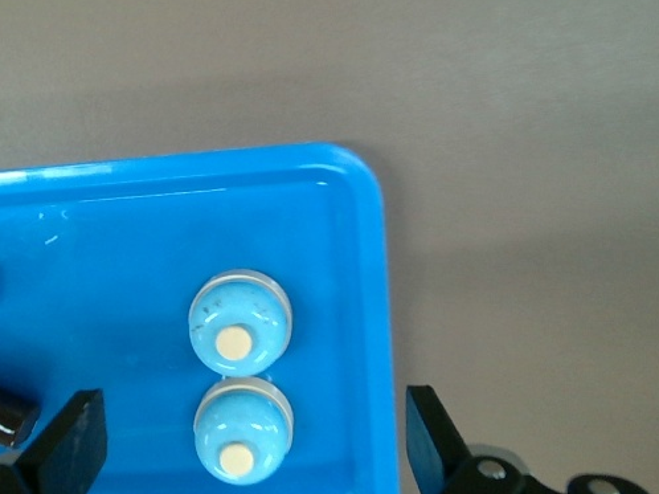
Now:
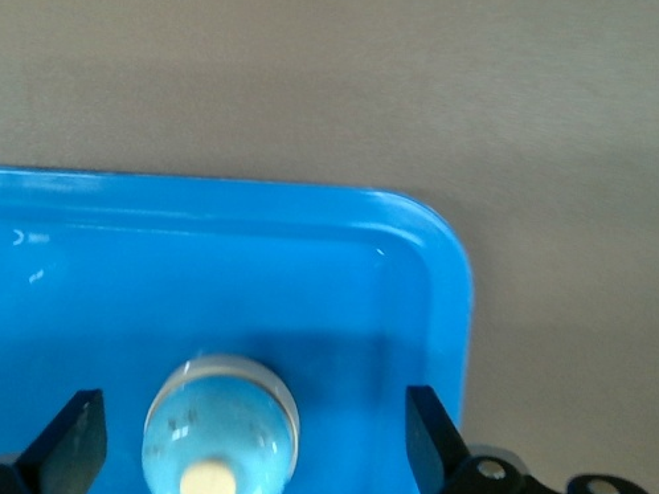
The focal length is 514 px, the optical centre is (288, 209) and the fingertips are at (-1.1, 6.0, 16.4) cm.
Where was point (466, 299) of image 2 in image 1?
[379, 214]
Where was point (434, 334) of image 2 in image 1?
[363, 245]
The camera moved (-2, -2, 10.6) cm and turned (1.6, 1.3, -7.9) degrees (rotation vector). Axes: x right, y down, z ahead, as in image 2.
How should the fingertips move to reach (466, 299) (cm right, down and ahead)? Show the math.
In image 1: (379, 214)
Lens distortion: small
Corrected for the turn = (379, 214) rotated by (-1.6, -1.3, 7.9) degrees = (365, 240)
Disparity in x = 365 − 466 = -101 px
Pixels from centre = 365 − 288 = 77 px
Depth = (focal length × move right − pixels from centre × move ahead) ÷ disparity = (514 × (-2) − 77 × 10.6) ÷ (-101) = (-1028 − 816.2) ÷ (-101) = -1844.2 ÷ (-101) = 18.3 cm
Right of the camera = (x − centre x) × depth ÷ focal length = (466 − 288) × 18.3 ÷ 514 = 6.3 cm
Down from the camera = (y − centre y) × depth ÷ focal length = (299 − 209) × 18.3 ÷ 514 = 3.2 cm
From the fingertips = (right, down, depth) − fingertips = (6.3, 3.2, 18.3) − (-1.1, 6.0, 16.4) = (7.4, -2.8, 1.9) cm
Is that point where the fingertips would close? no
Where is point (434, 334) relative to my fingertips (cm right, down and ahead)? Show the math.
In image 1: (363, 245)
Lens distortion: small
Corrected for the turn = (363, 245) rotated by (-1.6, -1.3, 7.9) degrees = (345, 268)
Disparity in x = 345 − 434 = -89 px
Pixels from centre = 345 − 288 = 57 px
Depth = (focal length × move right − pixels from centre × move ahead) ÷ disparity = (514 × (-2) − 57 × 10.6) ÷ (-89) = (-1028 − 604.2) ÷ (-89) = -1632.2 ÷ (-89) = 18.3 cm
Right of the camera = (x − centre x) × depth ÷ focal length = (434 − 288) × 18.3 ÷ 514 = 5.2 cm
Down from the camera = (y − centre y) × depth ÷ focal length = (334 − 209) × 18.3 ÷ 514 = 4.5 cm
From the fingertips = (right, down, depth) − fingertips = (5.2, 4.5, 18.3) − (-1.1, 6.0, 16.4) = (6.3, -1.5, 1.9) cm
Is that point where the fingertips would close? no
